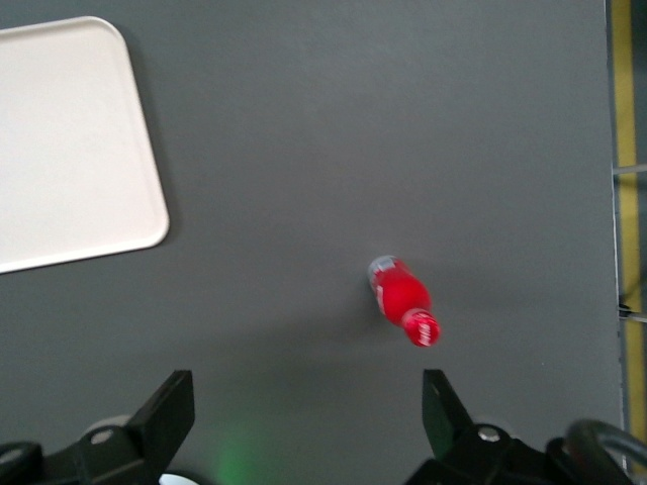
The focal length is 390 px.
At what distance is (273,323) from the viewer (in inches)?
20.35

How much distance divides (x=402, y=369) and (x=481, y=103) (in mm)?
363

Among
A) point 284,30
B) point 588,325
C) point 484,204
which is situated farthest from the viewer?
point 588,325

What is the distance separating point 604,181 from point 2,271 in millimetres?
779

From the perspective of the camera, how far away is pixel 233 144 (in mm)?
474

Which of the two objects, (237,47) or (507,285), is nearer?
(237,47)

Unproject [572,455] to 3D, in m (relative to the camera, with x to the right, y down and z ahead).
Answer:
(0.054, 0.047, 0.086)

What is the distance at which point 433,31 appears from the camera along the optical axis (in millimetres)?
461

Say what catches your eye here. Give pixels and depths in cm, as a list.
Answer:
- coke bottle (403, 299): 37.5 cm
- tray (71, 141): 46.3 cm

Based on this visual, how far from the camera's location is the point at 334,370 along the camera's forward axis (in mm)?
533

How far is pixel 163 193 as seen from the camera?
0.480 m

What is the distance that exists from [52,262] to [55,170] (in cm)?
11.6

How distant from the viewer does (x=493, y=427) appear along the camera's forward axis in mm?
94

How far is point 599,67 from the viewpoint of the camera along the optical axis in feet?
1.566

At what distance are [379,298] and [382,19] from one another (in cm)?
32.6

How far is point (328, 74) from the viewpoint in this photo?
464 millimetres

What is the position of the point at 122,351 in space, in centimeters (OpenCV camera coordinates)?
(-27.3, 14.4, 51.4)

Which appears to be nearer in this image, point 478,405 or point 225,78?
point 225,78
